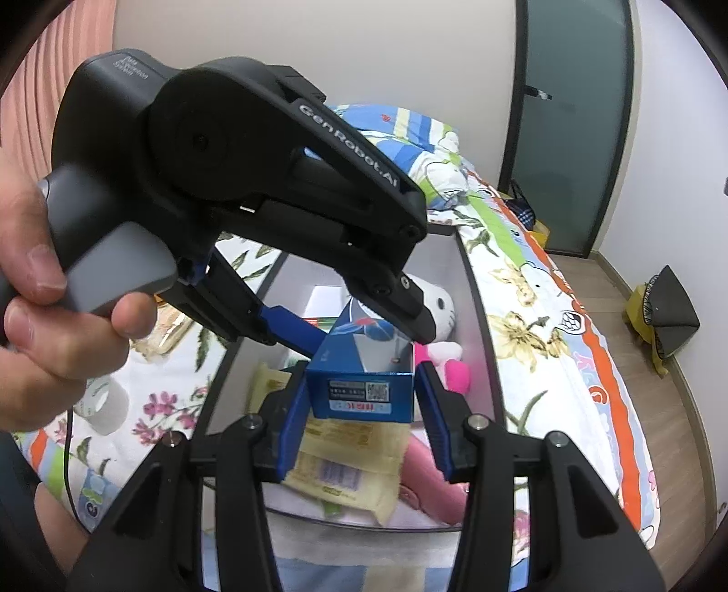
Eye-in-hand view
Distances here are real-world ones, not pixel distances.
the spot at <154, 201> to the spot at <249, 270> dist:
42.5 cm
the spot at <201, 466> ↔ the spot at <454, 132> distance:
132.2 cm
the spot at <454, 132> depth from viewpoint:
103.7 cm
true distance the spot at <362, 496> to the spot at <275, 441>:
13.2 cm
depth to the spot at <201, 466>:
6.0 cm
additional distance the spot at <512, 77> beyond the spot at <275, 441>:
80.3 cm
